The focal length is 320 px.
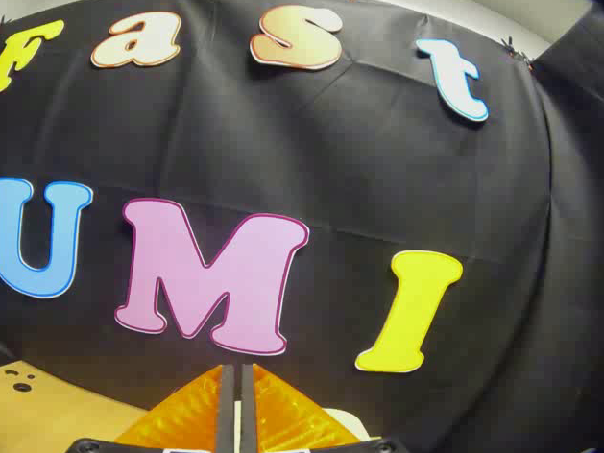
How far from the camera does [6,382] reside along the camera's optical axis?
415 millimetres

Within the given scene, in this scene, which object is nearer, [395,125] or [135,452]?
[135,452]

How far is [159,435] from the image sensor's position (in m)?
0.068

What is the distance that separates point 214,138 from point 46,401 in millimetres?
826

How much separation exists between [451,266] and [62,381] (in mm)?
1037

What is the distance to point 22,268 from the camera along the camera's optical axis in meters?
0.459

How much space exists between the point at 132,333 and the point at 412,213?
0.608m

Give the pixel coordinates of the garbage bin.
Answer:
(350, 425)

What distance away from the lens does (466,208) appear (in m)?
0.559

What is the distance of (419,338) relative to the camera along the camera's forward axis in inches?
21.76

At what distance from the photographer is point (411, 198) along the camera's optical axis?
0.551 metres

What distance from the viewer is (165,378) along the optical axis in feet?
1.789

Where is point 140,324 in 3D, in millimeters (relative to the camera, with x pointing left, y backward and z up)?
(306, -512, -220)

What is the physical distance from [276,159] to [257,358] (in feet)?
1.388

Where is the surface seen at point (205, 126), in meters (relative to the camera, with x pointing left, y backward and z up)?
(0.171, -0.522, 0.212)

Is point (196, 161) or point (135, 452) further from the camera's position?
point (196, 161)

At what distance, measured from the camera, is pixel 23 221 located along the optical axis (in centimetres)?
45.4
